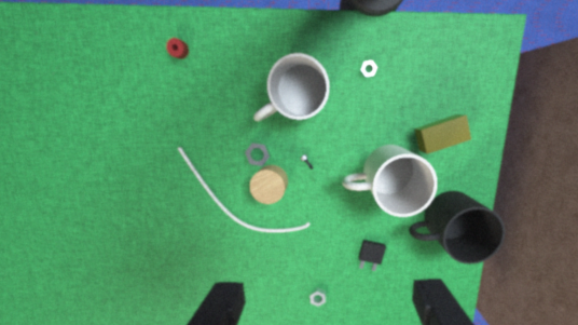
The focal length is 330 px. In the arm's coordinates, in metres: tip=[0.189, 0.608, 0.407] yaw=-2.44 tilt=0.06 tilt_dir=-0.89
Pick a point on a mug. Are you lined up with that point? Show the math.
Mug: pixel (296, 87)
Where the gripper would land: (326, 155)
Offset right in the image ≈ -0.043 m
Offset up in the image ≈ 0.099 m
Image right, in the arm's axes = (cos(yaw), sin(yaw)) = (cos(-2.44), sin(-2.44)) = (-0.764, -0.645)
Image up, in the arm's axes = (-sin(yaw), cos(yaw)) = (0.645, -0.764)
Move = offset right * image right + offset up * image up = -0.043 * (-0.764, -0.645) + 0.099 * (0.645, -0.764) = (0.097, -0.048) m
New position = tip + move = (0.189, 0.608) + (0.097, -0.048) = (0.286, 0.560) m
Distance to move = sqrt(0.097^2 + (-0.048)^2) = 0.108 m
Lined up (within 0.02 m)? 0.108 >= 0.02, so no
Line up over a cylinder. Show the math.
Cylinder: pixel (269, 184)
Where the gripper would land: (326, 155)
Offset right in the image ≈ -0.084 m
Offset up in the image ≈ -0.033 m
Image right, in the arm's axes = (cos(yaw), sin(yaw)) = (cos(-2.44), sin(-2.44)) = (-0.764, -0.645)
Image up, in the arm's axes = (-sin(yaw), cos(yaw)) = (0.645, -0.764)
Move = offset right * image right + offset up * image up = -0.084 * (-0.764, -0.645) + (-0.033) * (0.645, -0.764) = (0.043, 0.079) m
New position = tip + move = (0.189, 0.608) + (0.043, 0.079) = (0.232, 0.687) m
Distance to move = sqrt(0.043^2 + 0.079^2) = 0.090 m
Lined up already (within 0.02 m)? 0.090 >= 0.02, so no
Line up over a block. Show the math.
Block: pixel (442, 133)
Where the gripper would land: (326, 155)
Offset right in the image ≈ 0.165 m
Offset up in the image ≈ 0.034 m
Image right, in the arm's axes = (cos(yaw), sin(yaw)) = (cos(-2.44), sin(-2.44)) = (-0.764, -0.645)
Image up, in the arm's axes = (-sin(yaw), cos(yaw)) = (0.645, -0.764)
Move = offset right * image right + offset up * image up = 0.165 * (-0.764, -0.645) + 0.034 * (0.645, -0.764) = (-0.104, -0.132) m
New position = tip + move = (0.189, 0.608) + (-0.104, -0.132) = (0.085, 0.476) m
Distance to move = sqrt((-0.104)^2 + (-0.132)^2) = 0.168 m
Lined up already (within 0.02 m)? 0.168 >= 0.02, so no
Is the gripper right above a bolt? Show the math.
Bolt: pixel (306, 161)
Where the gripper would land: (326, 155)
Offset right in the image ≈ -0.031 m
Offset up in the image ≈ -0.007 m
Image right, in the arm's axes = (cos(yaw), sin(yaw)) = (cos(-2.44), sin(-2.44)) = (-0.764, -0.645)
Image up, in the arm's axes = (-sin(yaw), cos(yaw)) = (0.645, -0.764)
Move = offset right * image right + offset up * image up = -0.031 * (-0.764, -0.645) + (-0.007) * (0.645, -0.764) = (0.019, 0.025) m
New position = tip + move = (0.189, 0.608) + (0.019, 0.025) = (0.208, 0.633) m
Distance to move = sqrt(0.019^2 + 0.025^2) = 0.031 m
Lined up (within 0.02 m)? 0.031 >= 0.02, so no
